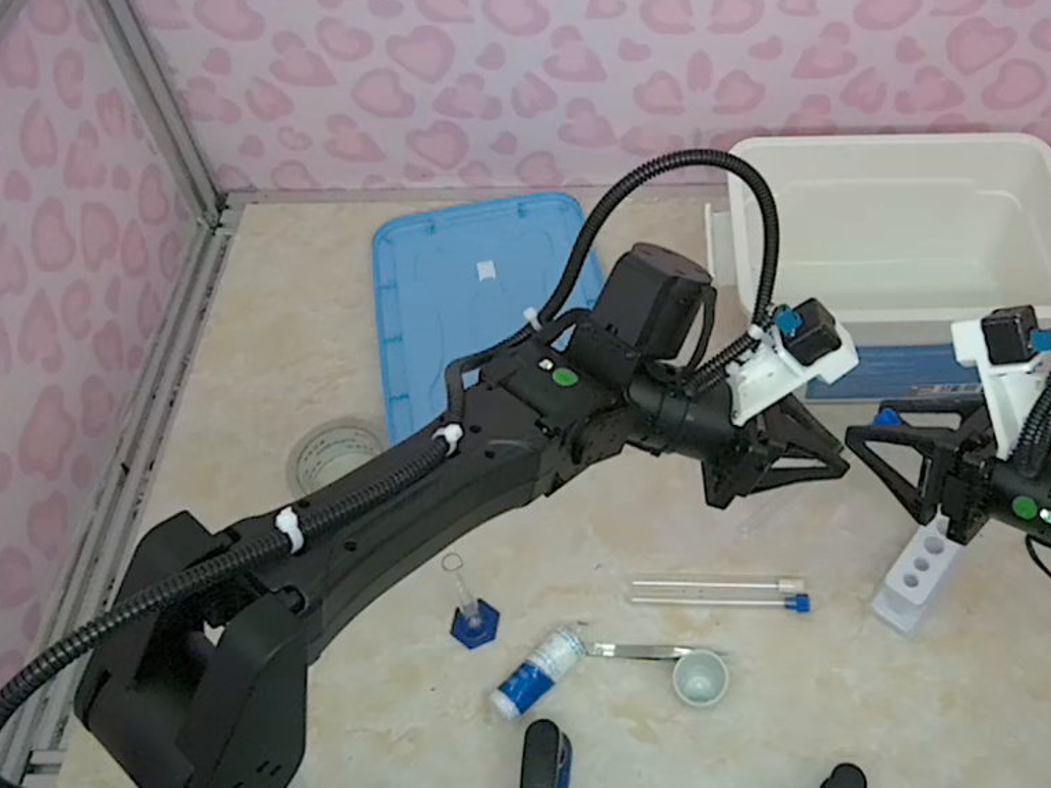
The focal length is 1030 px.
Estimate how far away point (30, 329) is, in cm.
94.1
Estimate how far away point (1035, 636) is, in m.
0.886
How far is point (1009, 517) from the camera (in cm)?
65.7
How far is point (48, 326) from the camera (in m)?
0.967
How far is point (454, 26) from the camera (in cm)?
109.1
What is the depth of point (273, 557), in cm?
46.9
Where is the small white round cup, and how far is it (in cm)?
(700, 678), 85.6 cm
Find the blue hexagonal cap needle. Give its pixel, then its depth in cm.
(472, 623), 89.4 cm
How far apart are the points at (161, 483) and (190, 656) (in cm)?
57.9
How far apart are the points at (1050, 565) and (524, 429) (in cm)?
36.1
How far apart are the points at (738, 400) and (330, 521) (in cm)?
29.8
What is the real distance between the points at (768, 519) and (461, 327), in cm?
38.0
